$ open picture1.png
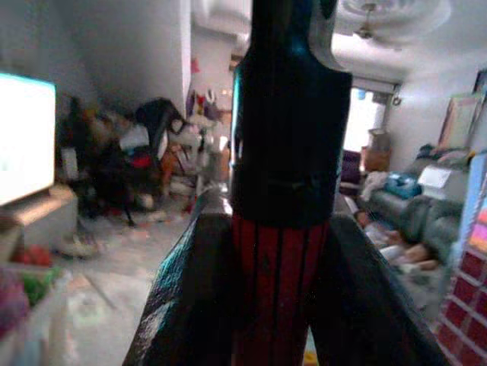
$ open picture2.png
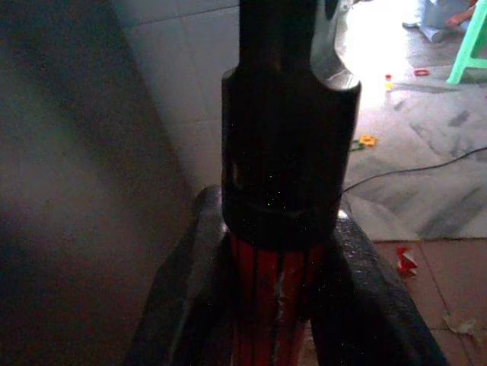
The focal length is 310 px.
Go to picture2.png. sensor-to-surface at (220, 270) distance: 6.2 cm
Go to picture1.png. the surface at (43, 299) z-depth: 86.0 cm
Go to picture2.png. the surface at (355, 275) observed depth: 6.0 cm
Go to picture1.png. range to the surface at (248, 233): 6.3 cm
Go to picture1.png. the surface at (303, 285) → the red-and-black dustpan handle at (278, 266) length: 0.8 cm
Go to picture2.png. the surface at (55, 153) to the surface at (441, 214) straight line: 107.5 cm
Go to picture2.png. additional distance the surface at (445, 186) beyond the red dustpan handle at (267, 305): 102.3 cm
